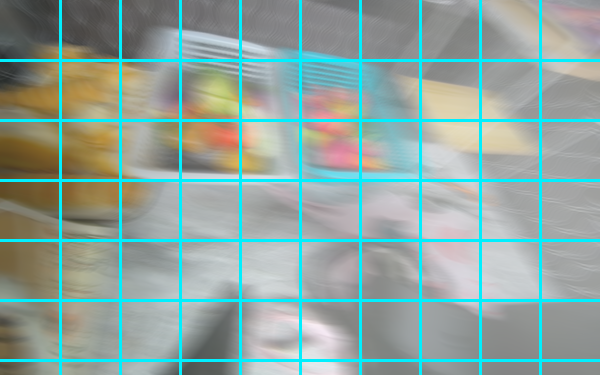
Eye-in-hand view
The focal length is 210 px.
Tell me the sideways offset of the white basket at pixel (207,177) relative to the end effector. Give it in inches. Left: 5.0 in
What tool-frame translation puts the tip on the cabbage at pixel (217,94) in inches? Left: 5.9 in, up: 1.4 in, forward: 15.2 in
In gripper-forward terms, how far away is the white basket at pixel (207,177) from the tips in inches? Approximately 8.8 in
